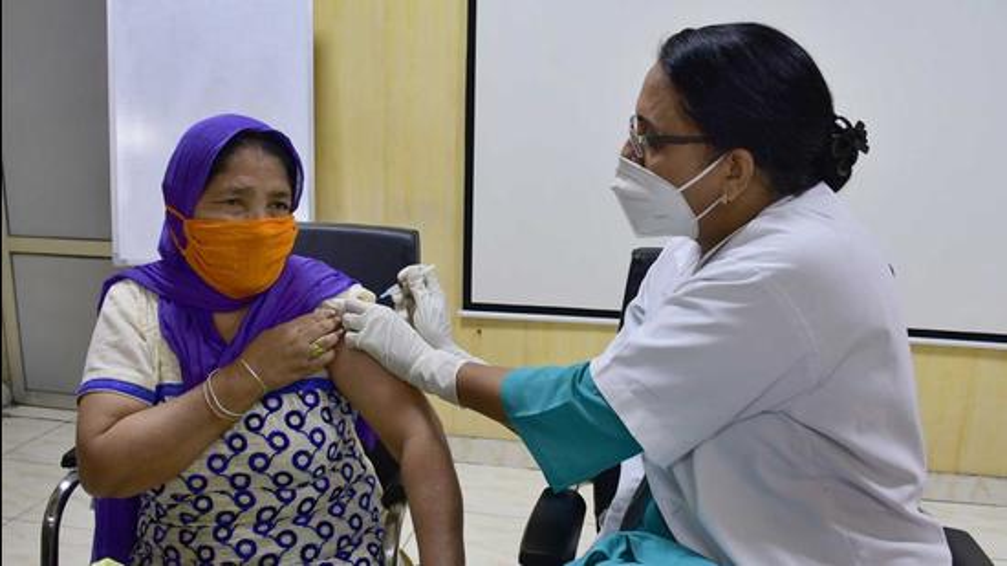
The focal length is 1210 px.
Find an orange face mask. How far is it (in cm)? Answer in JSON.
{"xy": [237, 251], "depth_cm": 144.5}
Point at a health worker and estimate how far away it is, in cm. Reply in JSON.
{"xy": [722, 332], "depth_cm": 133.0}
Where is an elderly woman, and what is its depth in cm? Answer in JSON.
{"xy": [246, 383], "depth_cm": 140.5}
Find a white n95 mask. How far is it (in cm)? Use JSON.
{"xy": [658, 202], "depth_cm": 147.8}
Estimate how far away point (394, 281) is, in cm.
171.0
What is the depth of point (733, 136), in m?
1.37
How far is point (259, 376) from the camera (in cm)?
141.4
